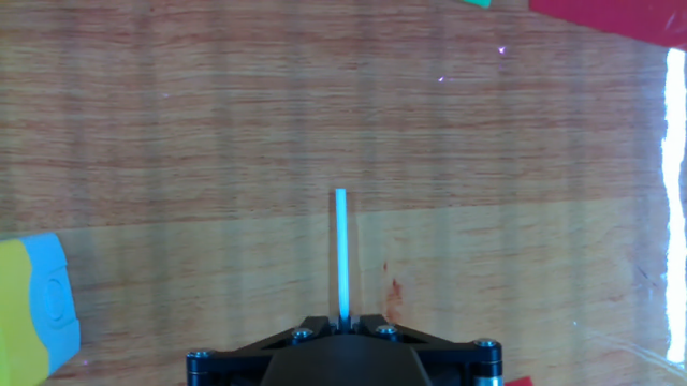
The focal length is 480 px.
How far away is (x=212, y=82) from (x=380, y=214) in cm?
11.9

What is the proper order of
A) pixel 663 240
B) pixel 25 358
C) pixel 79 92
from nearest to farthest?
pixel 25 358 → pixel 79 92 → pixel 663 240

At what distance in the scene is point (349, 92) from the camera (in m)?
0.27

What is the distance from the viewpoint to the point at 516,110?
278 mm

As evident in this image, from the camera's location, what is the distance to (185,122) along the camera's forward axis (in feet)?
0.88

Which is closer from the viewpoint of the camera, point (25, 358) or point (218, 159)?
point (25, 358)

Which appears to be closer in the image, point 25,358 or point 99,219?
point 25,358

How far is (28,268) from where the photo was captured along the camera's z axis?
0.762 feet

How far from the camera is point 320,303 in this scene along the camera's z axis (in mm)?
279

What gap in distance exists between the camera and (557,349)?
28.9 centimetres

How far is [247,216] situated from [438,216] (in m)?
0.11

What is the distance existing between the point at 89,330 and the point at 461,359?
227 mm

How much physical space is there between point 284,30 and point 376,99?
6.3 centimetres

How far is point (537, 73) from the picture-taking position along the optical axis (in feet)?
0.91

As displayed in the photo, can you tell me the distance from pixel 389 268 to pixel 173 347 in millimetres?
130

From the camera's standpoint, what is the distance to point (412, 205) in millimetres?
278

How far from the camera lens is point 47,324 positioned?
24.0cm

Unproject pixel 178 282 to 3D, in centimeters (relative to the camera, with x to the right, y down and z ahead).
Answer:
(-9.5, 4.7, 27.3)

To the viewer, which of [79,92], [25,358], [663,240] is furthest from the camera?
[663,240]

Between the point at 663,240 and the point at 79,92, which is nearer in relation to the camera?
the point at 79,92

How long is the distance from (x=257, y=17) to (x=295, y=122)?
60mm

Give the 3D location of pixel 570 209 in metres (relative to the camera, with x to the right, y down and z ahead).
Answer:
(0.130, 0.006, 0.284)

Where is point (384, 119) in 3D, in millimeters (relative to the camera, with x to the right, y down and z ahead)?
(21, -46, 274)
